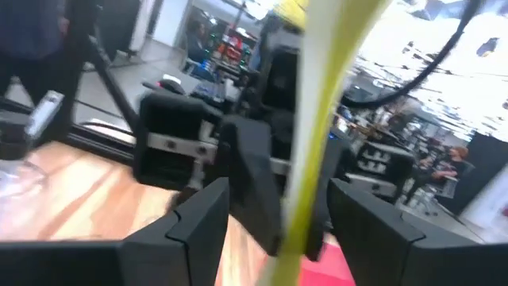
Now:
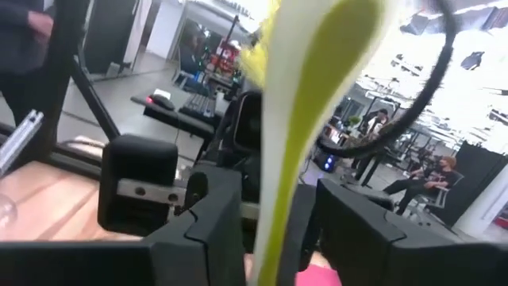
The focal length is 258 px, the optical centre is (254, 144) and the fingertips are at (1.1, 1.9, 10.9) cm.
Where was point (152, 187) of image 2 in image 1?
[181, 141]
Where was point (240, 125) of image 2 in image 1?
[268, 80]
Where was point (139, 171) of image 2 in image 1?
[170, 124]
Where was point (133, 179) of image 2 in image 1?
[163, 134]
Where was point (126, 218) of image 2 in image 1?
[157, 172]
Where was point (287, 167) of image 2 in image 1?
[324, 96]
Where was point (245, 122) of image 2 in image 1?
[271, 81]
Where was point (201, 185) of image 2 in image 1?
[231, 136]
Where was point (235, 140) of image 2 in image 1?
[262, 97]
